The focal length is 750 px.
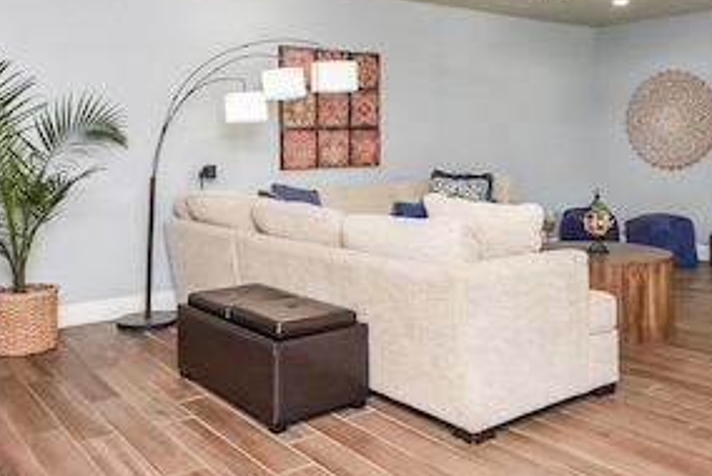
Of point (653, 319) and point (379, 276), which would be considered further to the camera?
point (653, 319)

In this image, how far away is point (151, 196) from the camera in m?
5.10

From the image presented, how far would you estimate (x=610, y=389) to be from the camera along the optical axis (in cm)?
366

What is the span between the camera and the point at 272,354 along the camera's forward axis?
3.22 meters

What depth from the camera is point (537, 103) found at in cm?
787

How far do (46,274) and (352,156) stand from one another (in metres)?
2.59

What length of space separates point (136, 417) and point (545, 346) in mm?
1805

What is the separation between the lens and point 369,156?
657cm

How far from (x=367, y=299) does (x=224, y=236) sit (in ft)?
4.46

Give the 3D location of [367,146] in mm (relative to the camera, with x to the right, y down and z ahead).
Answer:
(106, -822, 6545)

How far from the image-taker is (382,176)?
670cm

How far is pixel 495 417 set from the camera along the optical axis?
3157mm

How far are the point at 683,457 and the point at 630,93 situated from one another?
5916mm

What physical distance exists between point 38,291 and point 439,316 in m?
2.64

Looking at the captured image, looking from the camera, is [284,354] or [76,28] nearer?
[284,354]

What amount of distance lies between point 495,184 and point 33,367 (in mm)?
4182

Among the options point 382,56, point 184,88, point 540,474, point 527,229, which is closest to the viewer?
point 540,474

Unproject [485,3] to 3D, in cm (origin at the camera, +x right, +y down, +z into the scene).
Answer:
(122, -222, 680)

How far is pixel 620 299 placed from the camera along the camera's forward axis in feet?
14.8

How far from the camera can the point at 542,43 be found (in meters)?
7.82

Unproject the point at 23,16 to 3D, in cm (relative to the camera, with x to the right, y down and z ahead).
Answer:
(-212, -143, 476)

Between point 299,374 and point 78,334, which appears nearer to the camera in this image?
point 299,374

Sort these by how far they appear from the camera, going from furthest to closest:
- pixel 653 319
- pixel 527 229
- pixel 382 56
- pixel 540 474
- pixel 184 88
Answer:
pixel 382 56
pixel 184 88
pixel 653 319
pixel 527 229
pixel 540 474
